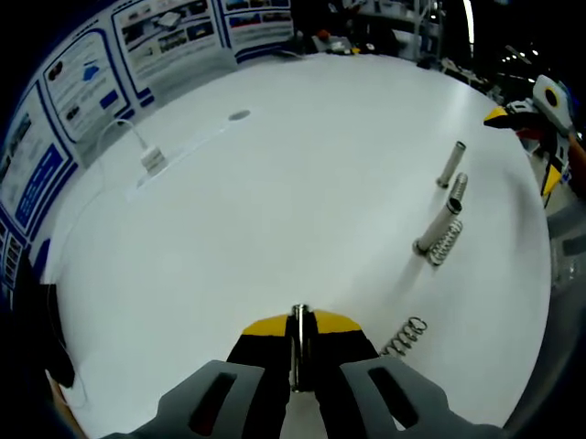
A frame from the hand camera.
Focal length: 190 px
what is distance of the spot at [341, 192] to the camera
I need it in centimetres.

17.7 cm

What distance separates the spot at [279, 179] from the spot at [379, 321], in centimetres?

15.7 cm

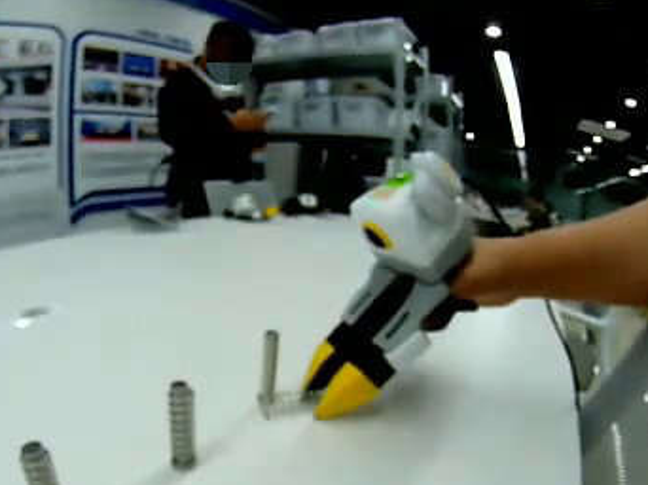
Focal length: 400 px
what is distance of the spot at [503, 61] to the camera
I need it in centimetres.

424.9 cm

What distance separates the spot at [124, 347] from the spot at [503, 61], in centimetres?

518.8 cm

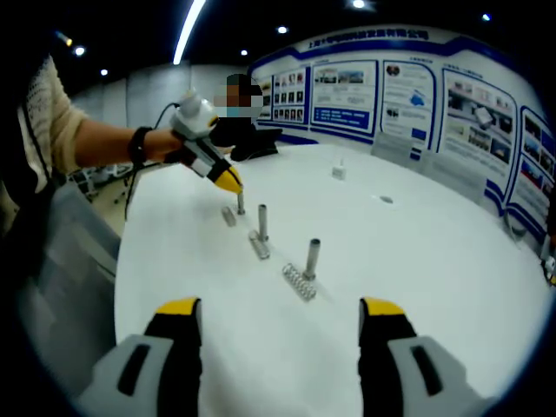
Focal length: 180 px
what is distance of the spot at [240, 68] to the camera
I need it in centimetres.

369.2 cm

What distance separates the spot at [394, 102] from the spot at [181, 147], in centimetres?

225.0 cm

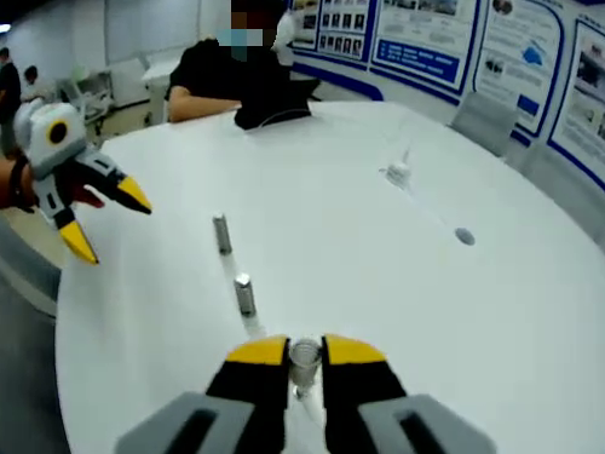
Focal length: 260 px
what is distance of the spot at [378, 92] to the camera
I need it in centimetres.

244.5 cm

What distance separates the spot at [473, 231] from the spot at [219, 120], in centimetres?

67.5 cm

